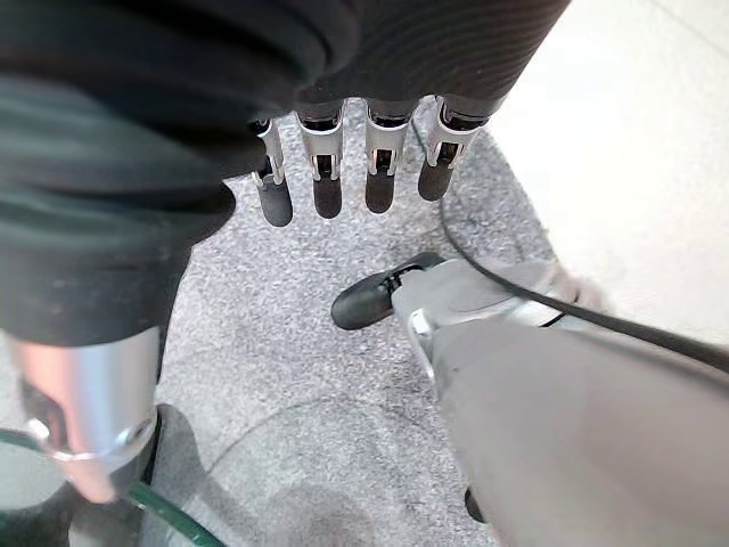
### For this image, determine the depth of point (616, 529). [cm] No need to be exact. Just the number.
10

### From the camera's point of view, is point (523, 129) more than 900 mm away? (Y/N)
N

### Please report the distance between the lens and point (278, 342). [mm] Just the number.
617

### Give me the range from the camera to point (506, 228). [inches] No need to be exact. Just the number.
23

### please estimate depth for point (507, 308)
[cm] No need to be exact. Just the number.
24

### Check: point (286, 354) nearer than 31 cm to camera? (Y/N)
N

